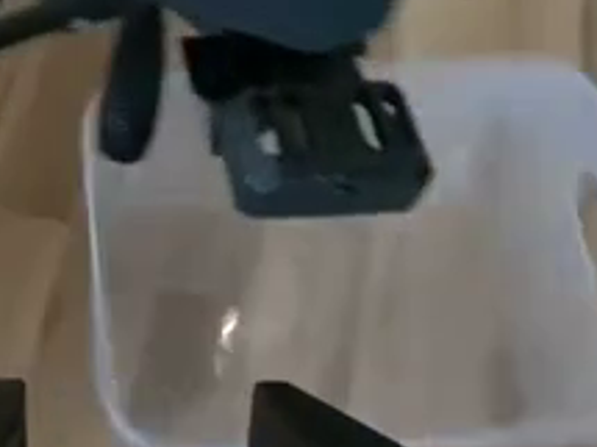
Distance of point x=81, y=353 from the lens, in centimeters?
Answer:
Close to 36.7cm.
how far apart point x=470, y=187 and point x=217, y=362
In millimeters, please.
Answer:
148mm or so.
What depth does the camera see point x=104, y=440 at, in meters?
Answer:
Estimated at 0.355m.
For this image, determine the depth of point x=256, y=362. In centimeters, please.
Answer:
Somewhere near 38.5cm.
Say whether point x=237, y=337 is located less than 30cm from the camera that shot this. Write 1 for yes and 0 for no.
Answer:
0
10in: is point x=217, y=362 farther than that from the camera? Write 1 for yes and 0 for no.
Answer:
1
